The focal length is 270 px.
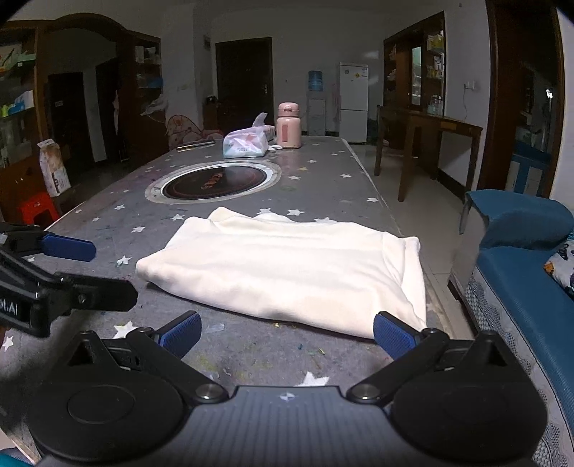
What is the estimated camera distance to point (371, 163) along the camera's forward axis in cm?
315.0

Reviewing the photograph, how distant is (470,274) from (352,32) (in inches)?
184.58

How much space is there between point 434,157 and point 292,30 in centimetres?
335.6

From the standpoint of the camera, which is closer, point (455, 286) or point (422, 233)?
point (455, 286)

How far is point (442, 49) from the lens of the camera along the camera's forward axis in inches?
79.19

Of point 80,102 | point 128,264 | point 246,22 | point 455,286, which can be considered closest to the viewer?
point 128,264

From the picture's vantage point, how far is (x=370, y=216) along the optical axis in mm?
390

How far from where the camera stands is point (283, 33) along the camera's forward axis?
11.806 feet

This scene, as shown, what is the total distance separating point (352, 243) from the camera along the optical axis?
0.284 m

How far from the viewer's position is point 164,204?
1.500 ft

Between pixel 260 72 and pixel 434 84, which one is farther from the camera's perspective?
pixel 260 72

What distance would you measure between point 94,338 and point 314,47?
5140mm

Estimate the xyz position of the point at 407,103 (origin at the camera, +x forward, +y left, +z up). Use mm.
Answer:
(3585, -1979, 2377)

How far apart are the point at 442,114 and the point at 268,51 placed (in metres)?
3.340

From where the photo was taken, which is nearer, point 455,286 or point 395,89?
point 455,286

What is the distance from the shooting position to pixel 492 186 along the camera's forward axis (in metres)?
1.815

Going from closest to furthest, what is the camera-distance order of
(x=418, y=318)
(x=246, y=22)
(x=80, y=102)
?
(x=418, y=318), (x=80, y=102), (x=246, y=22)

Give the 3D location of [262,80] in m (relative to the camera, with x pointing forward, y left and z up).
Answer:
(4.095, 0.447, 3.021)

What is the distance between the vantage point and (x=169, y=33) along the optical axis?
2.890 metres

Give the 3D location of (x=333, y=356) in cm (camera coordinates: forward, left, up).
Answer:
(18.9, -3.6, -8.2)

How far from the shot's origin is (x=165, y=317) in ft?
0.733

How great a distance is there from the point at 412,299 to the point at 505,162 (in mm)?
2479

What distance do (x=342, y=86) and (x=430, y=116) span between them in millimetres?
2580
